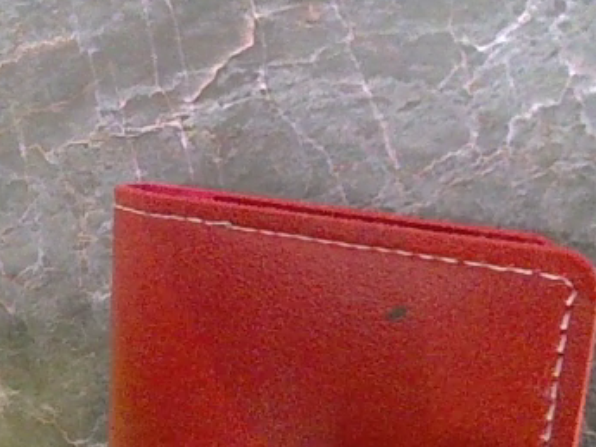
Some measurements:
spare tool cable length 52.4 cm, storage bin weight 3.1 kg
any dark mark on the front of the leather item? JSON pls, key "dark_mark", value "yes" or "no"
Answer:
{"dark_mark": "yes"}
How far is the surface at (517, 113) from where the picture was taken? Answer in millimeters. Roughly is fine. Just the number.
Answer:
95
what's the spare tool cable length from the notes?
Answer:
52.4 cm
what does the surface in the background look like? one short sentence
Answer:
It's a grey stone-like surface with pale veins.
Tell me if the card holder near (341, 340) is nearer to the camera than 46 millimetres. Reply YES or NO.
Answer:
NO
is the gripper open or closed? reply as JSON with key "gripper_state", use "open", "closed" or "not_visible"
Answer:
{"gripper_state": "not_visible"}
